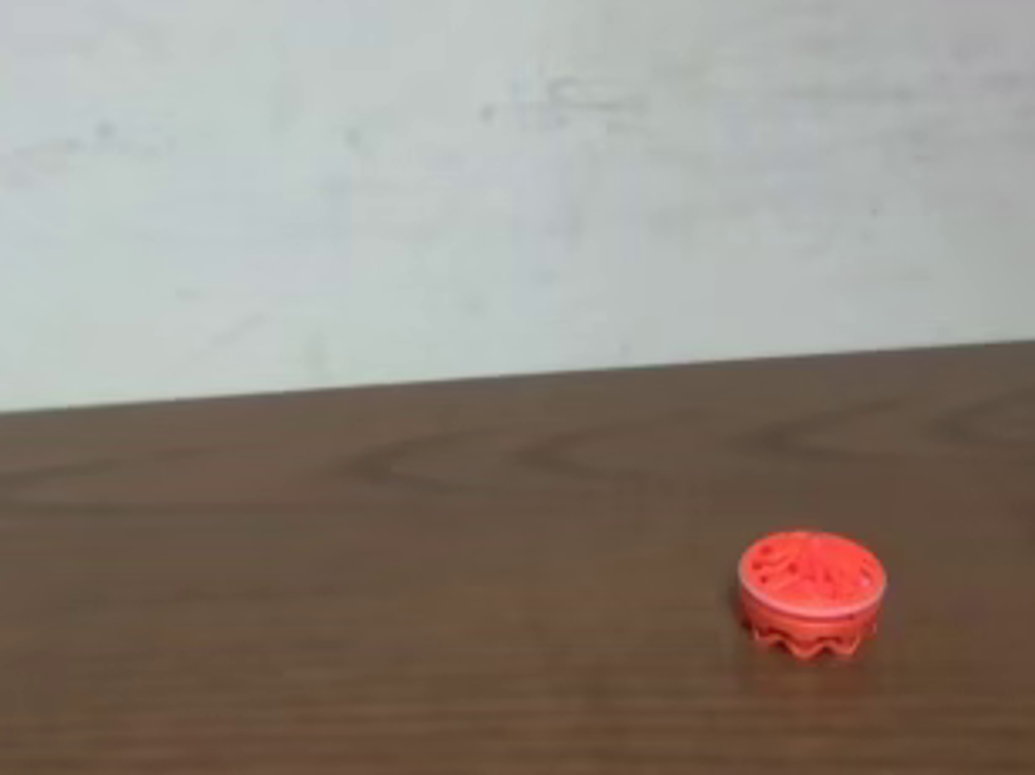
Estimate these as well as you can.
[request] distance from camera to the orange disc located at (810, 574)?
[reply] 391mm
[request] Ignore everything else; how wide is the orange disc located at (810, 574)?
[reply] 49mm
